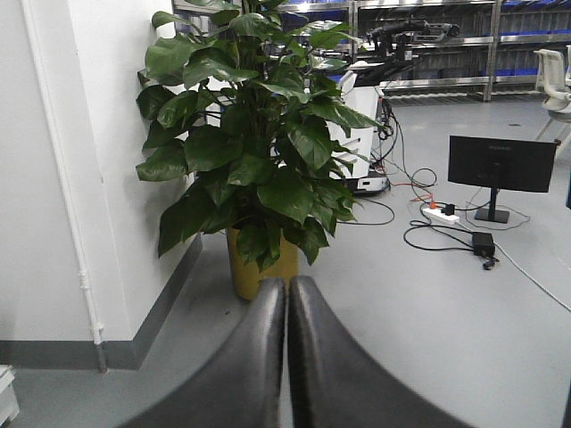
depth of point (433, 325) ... 1.659 m.
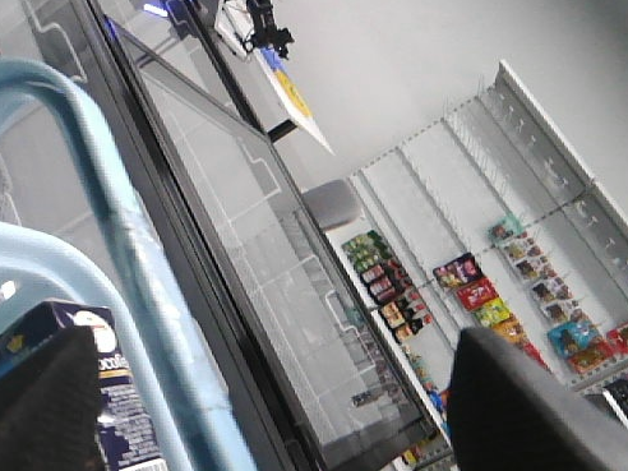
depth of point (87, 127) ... 0.183 m.
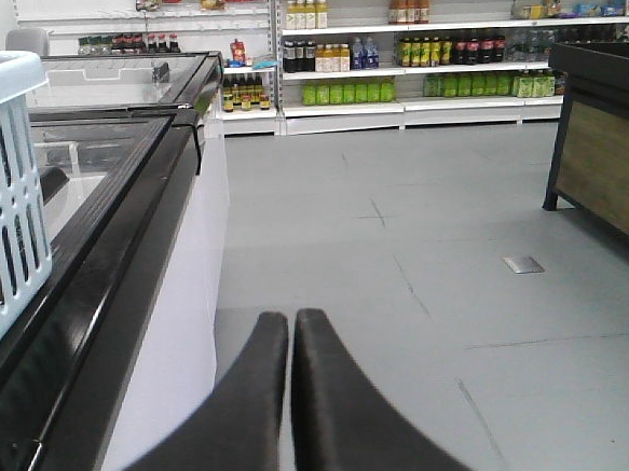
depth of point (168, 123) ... 0.854 m.
